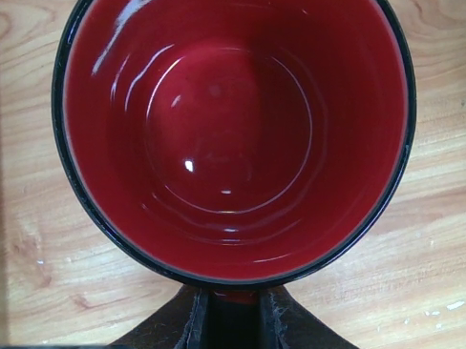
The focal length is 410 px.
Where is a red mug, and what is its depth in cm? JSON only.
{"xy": [235, 101], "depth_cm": 14.8}
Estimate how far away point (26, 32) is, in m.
0.170
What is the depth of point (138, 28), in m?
0.112
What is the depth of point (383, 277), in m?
0.204
